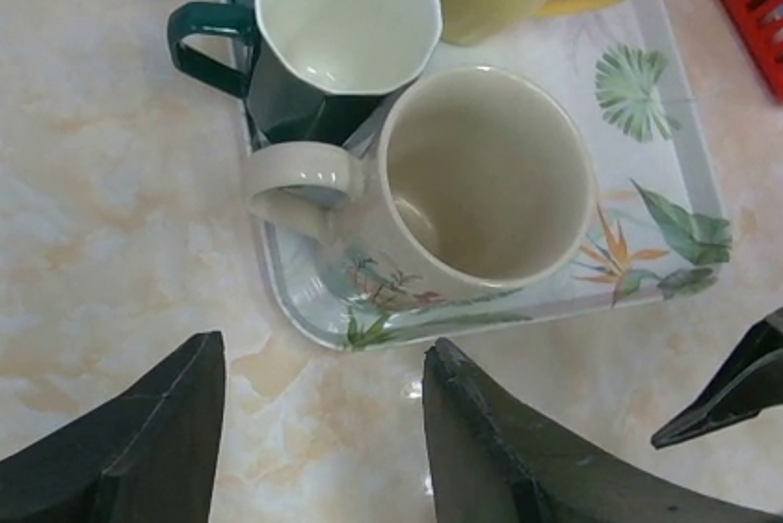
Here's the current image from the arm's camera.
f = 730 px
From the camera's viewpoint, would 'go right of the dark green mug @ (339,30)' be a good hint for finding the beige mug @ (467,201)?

yes

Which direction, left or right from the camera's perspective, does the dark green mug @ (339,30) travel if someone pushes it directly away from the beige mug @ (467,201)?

left

